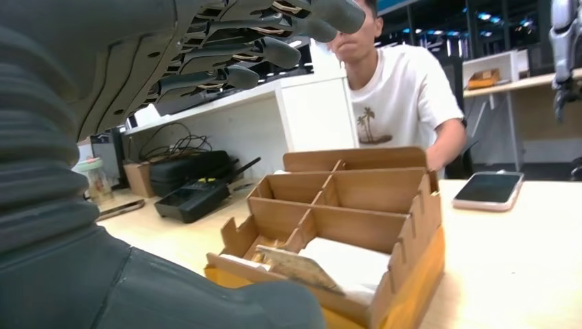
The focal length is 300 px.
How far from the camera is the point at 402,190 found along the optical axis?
11.21 inches

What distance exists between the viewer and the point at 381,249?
26.3 cm

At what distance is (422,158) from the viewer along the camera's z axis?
28.2cm
